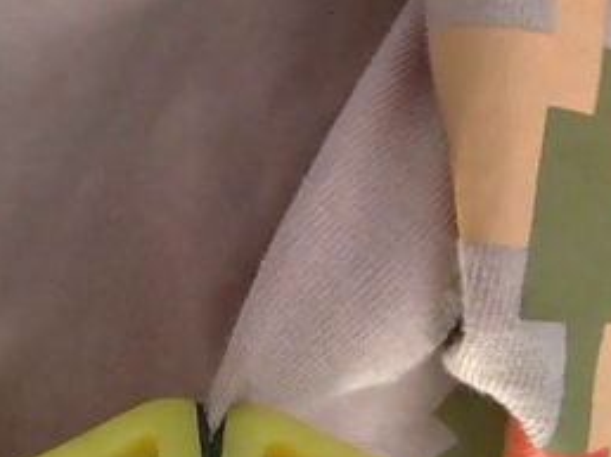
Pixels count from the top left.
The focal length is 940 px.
For this photo, is the point at [391, 309] or the point at [256, 27] closer to the camera? Answer in a sentence. Answer: Of the two, the point at [391, 309] and the point at [256, 27], the one nearest the camera is the point at [391, 309].
Give me the depth of the point at [27, 365]. No need to be exact. Answer in a sentence. Answer: From the lens, the point at [27, 365] is about 5 inches away.
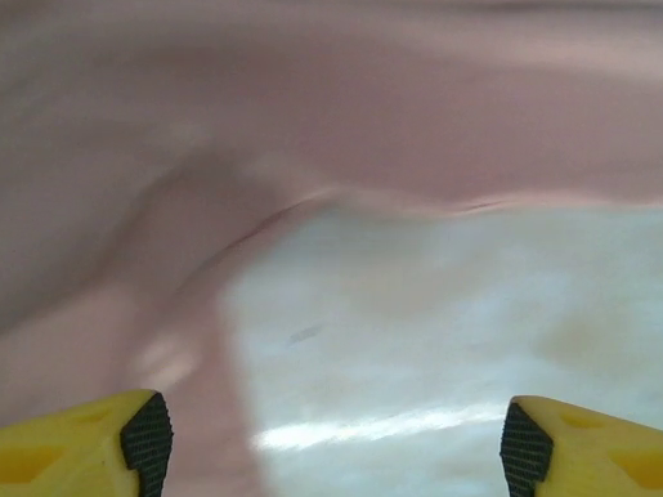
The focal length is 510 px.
Give me the depth of the point at [430, 469]. No need to be exact. Answer in a sentence. Answer: From the lens, the point at [430, 469] is about 8 inches away.
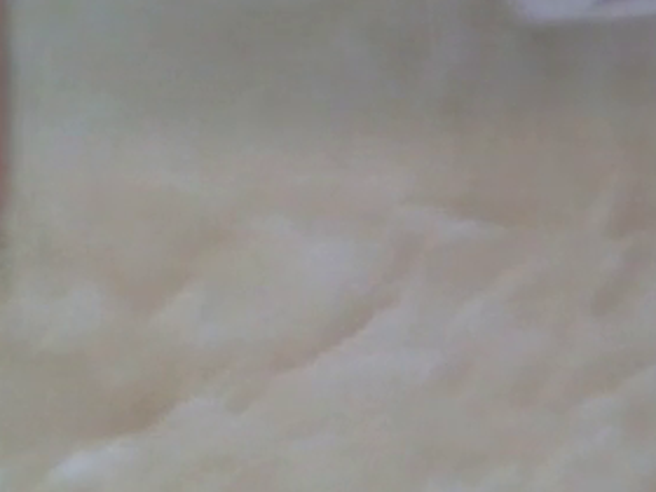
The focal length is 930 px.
Give me the depth of the point at [174, 483]. No need to be exact. Answer in a sentence. Answer: From the lens, the point at [174, 483] is about 7 inches away.
